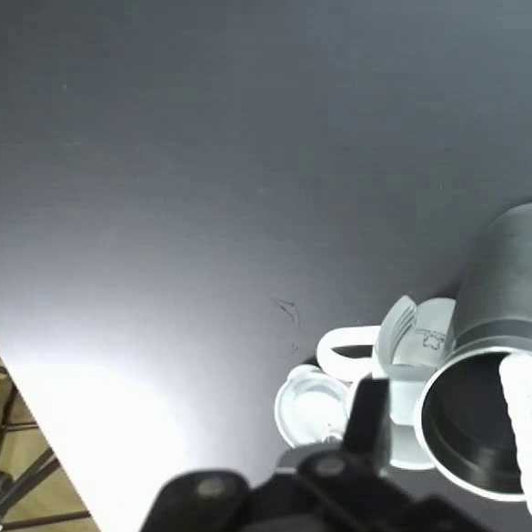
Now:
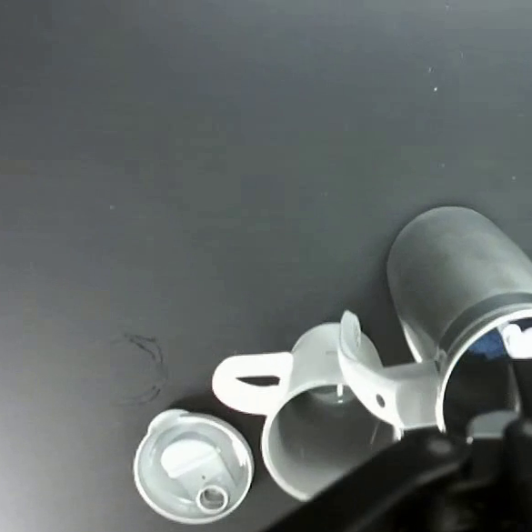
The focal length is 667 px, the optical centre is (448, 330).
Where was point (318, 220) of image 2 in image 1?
[431, 209]
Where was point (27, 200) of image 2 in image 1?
[199, 182]
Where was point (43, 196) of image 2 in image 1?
[210, 179]
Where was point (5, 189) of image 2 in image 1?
[184, 172]
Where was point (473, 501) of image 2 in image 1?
on the gripper
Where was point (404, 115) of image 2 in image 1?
[515, 110]
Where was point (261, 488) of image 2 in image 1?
hidden
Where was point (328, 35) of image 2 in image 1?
[444, 34]
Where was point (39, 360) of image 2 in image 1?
[208, 312]
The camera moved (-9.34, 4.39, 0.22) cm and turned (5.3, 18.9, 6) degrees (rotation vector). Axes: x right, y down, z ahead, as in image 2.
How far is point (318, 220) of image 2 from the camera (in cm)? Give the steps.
Same point in image 1: (431, 209)
Lens distortion: small
Corrected for the turn = (431, 209) rotated by (-5.3, -18.9, -6) degrees = (192, 281)
Parallax in x = 192 - 318 = -126 px
Pixels from centre = 192 - 448 = -256 px
Depth = (focal length × move right - pixels from centre × move ahead) / parallax = (667 × (-9.34) - (-256) × 0.22) / (-126) = (-6229.78 - (-56.32)) / (-126) = -6173.46 / (-126) = 49.0 cm
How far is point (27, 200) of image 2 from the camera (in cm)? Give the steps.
Same point in image 1: (199, 182)
Lens distortion: small
Corrected for the turn = (199, 182) rotated by (-5.3, -18.9, -6) degrees = (-107, 267)
Parallax in x = -107 - 27 = -134 px
Pixels from centre = -107 - 448 = -555 px
Depth = (focal length × move right - pixels from centre × move ahead) / parallax = (667 × (-9.34) - (-555) × 0.22) / (-134) = (-6229.78 - (-122.1)) / (-134) = -6107.68 / (-134) = 45.6 cm
